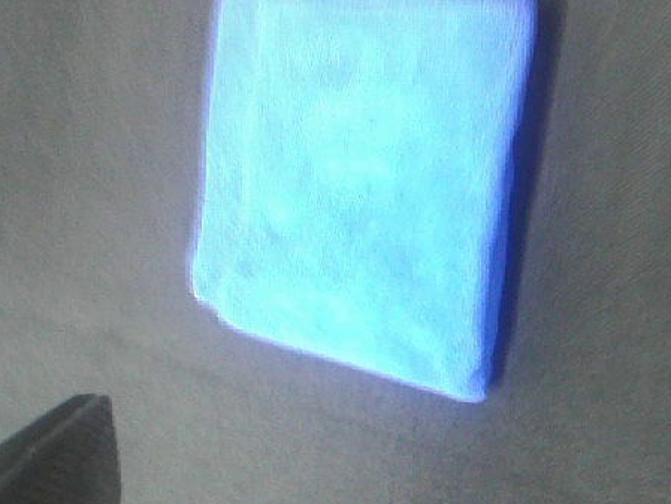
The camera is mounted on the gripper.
The distance from the camera to point 289,474 comes out to 14.8 inches.
The distance from the camera to point 32,202 comes out to 18.1 inches.
The distance from the camera to point 447,106 comes out to 12.0 inches.
The distance from the camera to point 106,11 comes out to 16.4 inches.
The distance from the camera to point 168,426 comes out to 16.4 inches.
The distance from the camera to point 553,66 comes out to 11.5 inches.
The photo places point 519,234 at a depth of 12.0 inches.
